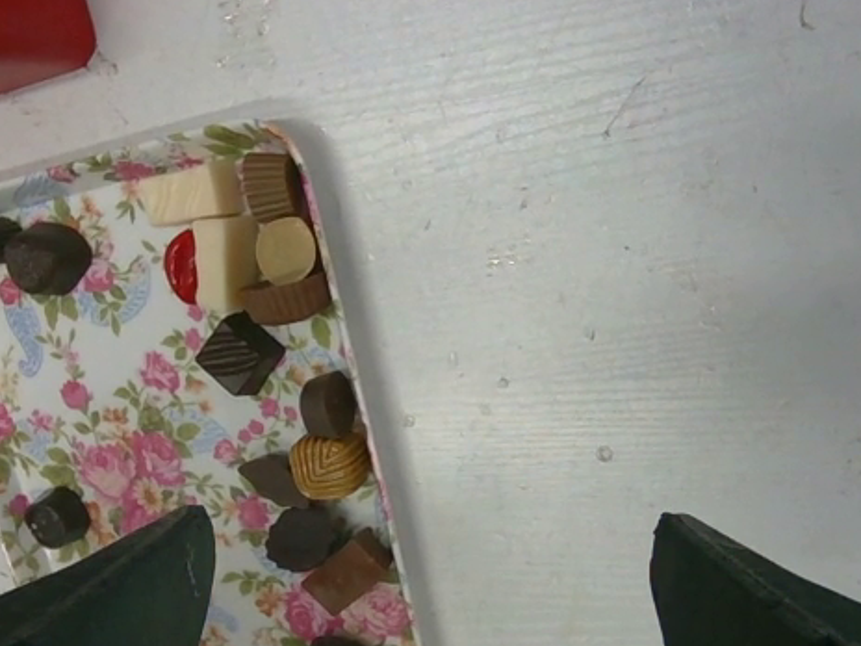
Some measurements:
Would tapping the red box at (17, 39) from the left move it closer to the middle of the image?
yes
If the red box at (17, 39) must leave the photo by the nearest side, which way does it travel, right or left?
left
